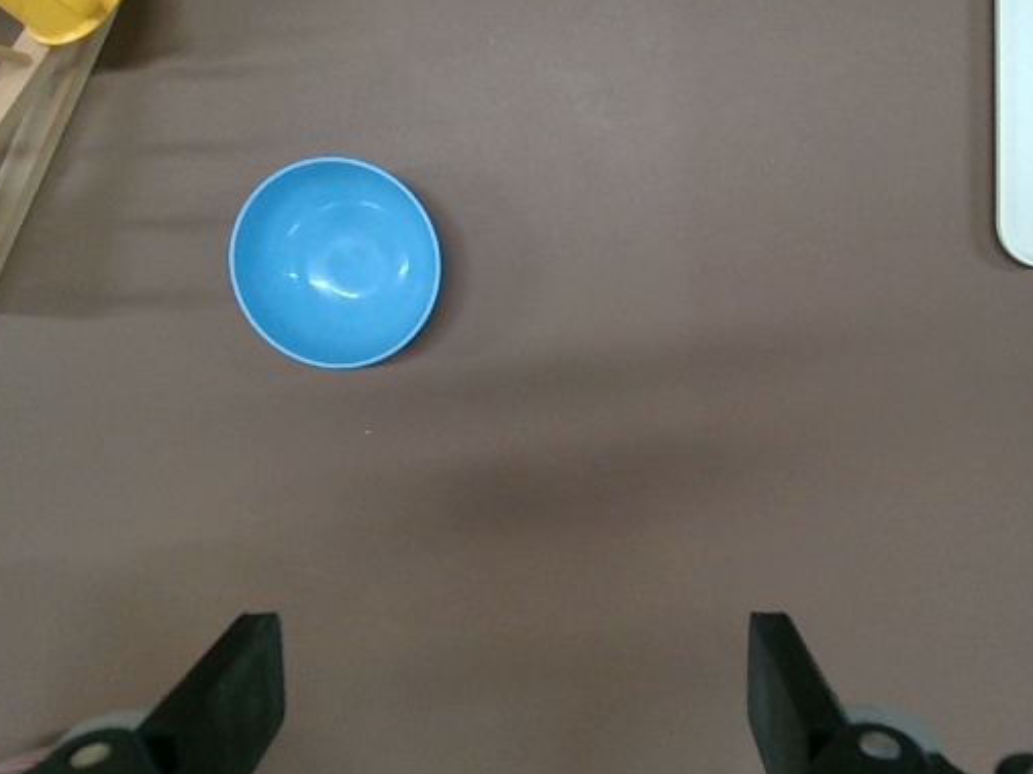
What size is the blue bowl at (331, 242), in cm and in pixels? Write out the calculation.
True span ≈ 13.5 cm
Edge pixels: (229, 262), (439, 262)
Span in the image = 439 - 229 = 210 px
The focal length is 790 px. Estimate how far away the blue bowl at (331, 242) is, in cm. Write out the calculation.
Depth = focal length · true span / span in the image = 790 · 13.5 / 210 = 50.8 cm
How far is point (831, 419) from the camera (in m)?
0.573
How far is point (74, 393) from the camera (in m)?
0.565
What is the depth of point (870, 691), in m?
0.605
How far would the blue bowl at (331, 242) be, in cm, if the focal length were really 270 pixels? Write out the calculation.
Depth = focal length · true span / span in the image = 270 · 13.5 / 210 = 17.4 cm
